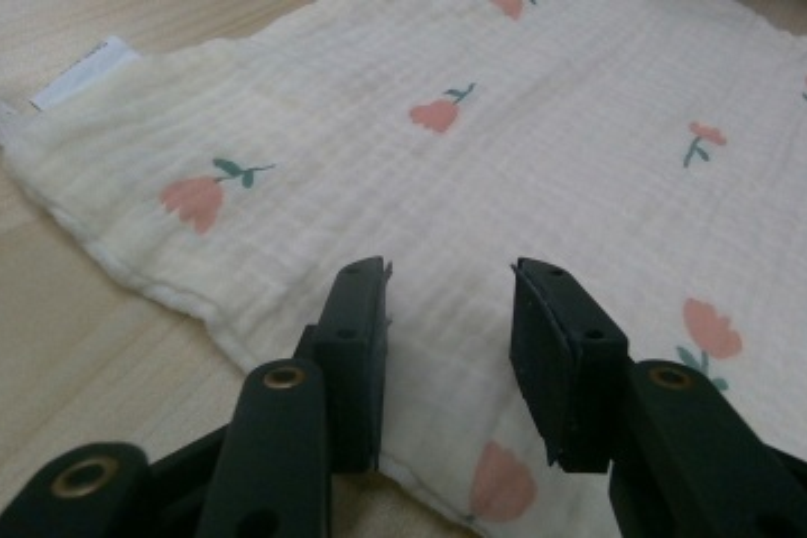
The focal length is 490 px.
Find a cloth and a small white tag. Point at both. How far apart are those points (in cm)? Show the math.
Cloth: pixel (628, 140), depth ~ 16.3 cm
Small white tag: pixel (110, 52), depth ~ 14.4 cm
Offset across the image ~ 16.5 cm
Depth offset = 16.3 - 14.4 = 1.9 cm
Straight-line distance = sqrt(offset across the image**2 + depth offset**2) = sqrt(16.5**2 + 1.9**2) = 16.6 cm
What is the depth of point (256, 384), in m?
0.07
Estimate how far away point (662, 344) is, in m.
0.11
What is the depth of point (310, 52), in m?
0.16
